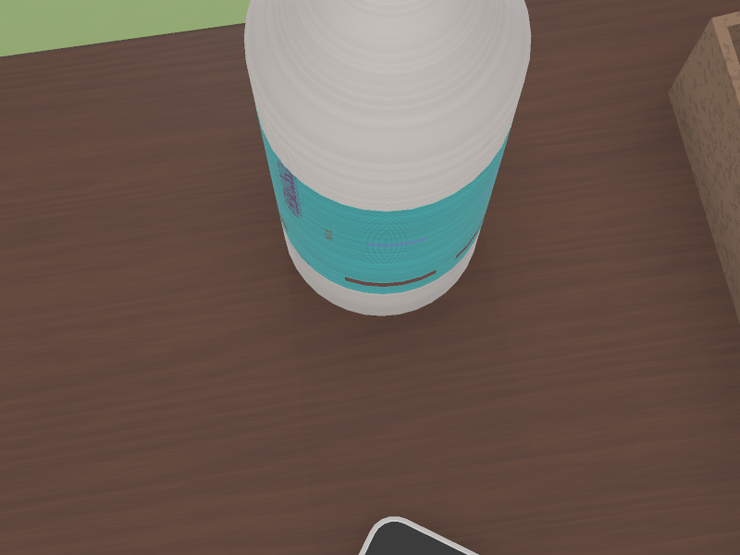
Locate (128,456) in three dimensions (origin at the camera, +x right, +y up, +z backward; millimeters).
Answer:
(-91, -67, -547)

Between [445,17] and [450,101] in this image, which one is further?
[450,101]

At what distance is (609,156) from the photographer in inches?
22.57

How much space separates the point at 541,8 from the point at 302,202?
19.4 cm

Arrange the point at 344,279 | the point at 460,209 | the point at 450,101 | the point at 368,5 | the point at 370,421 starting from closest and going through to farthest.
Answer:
1. the point at 368,5
2. the point at 450,101
3. the point at 460,209
4. the point at 344,279
5. the point at 370,421

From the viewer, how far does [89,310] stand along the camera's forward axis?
0.559 m

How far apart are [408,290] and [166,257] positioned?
10.2 centimetres

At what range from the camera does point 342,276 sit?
504mm

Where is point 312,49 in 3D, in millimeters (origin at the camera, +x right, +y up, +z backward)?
(-14, 55, -352)

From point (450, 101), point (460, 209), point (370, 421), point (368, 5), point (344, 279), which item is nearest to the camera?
point (368, 5)

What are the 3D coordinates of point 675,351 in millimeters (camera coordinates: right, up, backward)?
(117, -28, -556)

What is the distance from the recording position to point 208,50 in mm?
583

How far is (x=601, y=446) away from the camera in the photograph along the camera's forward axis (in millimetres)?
548

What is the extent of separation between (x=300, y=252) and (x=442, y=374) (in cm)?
7.9

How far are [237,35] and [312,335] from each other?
0.413 feet

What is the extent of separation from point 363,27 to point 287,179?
98 mm

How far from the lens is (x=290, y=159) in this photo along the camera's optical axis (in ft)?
1.316

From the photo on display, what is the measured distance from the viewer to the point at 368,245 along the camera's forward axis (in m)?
0.452

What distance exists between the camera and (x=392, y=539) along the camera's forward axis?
1.745 ft

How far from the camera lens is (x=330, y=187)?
0.401m

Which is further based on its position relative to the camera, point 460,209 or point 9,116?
point 9,116

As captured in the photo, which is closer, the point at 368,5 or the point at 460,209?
the point at 368,5

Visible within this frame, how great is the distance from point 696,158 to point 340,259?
0.164m
